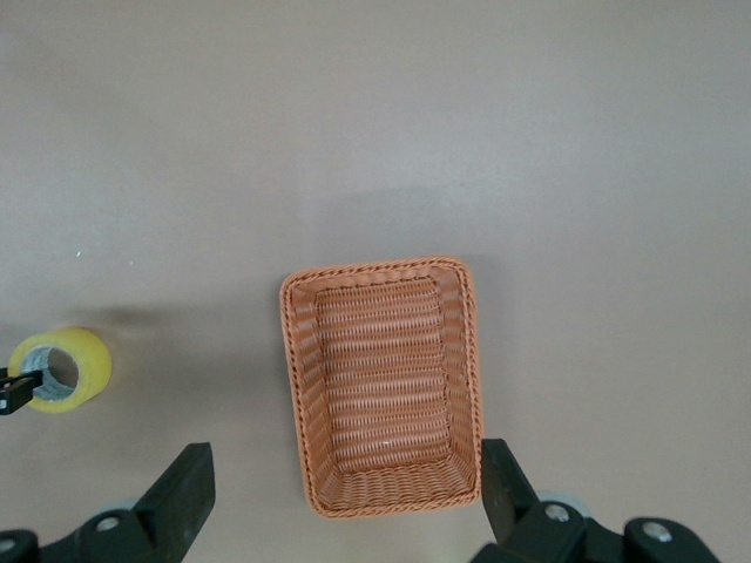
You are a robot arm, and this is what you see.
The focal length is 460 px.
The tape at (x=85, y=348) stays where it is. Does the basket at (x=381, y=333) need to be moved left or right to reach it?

left

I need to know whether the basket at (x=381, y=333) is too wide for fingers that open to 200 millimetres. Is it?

yes

